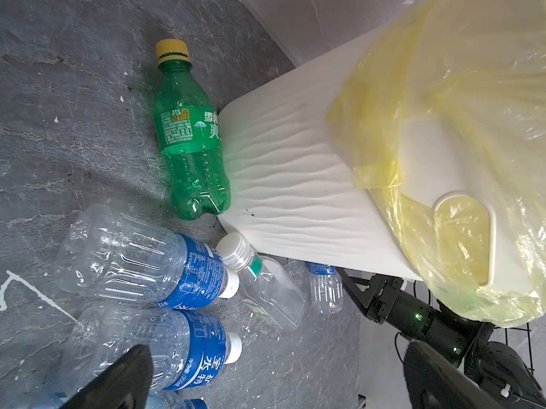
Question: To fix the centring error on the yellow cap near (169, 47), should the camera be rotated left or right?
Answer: left

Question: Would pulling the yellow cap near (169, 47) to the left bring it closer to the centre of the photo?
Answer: no

